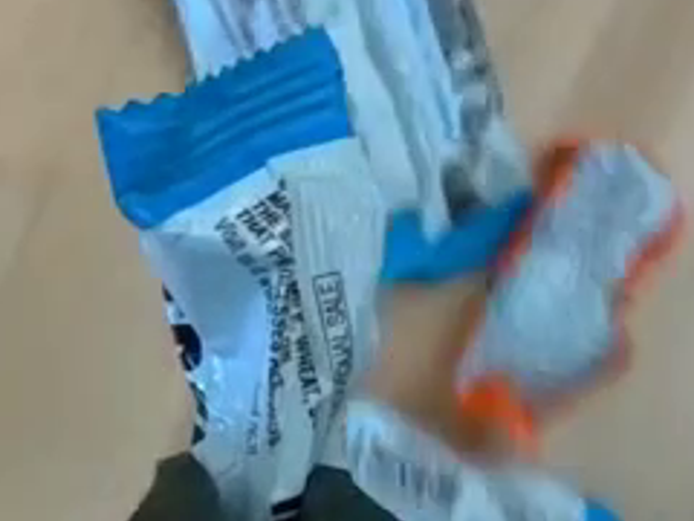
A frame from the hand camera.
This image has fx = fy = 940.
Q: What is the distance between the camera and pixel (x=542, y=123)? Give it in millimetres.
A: ~218 mm
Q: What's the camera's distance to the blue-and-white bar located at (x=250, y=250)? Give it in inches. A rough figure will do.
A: ~4 in
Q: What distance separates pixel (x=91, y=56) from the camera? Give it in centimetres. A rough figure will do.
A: ~18 cm
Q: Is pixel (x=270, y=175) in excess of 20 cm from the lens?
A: no
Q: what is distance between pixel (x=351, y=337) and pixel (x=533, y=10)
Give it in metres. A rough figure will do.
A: ~0.13 m
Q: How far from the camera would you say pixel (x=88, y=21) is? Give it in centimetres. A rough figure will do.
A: ~17 cm
